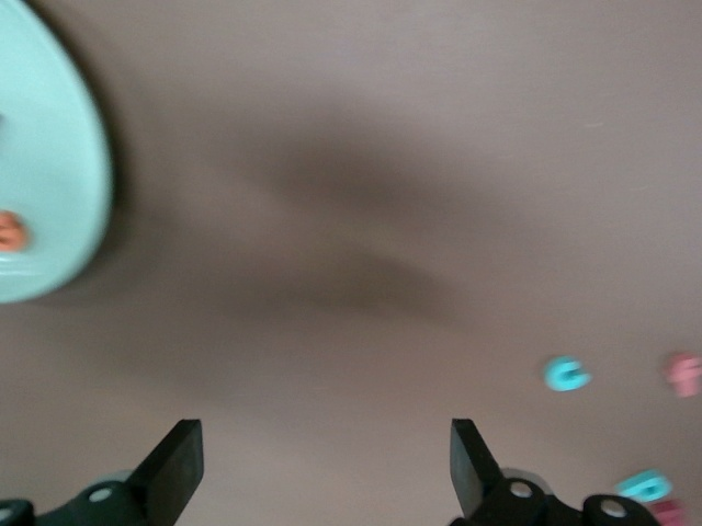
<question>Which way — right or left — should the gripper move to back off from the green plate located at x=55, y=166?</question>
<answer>Right.</answer>
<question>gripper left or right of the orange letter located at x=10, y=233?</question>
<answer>Right.</answer>
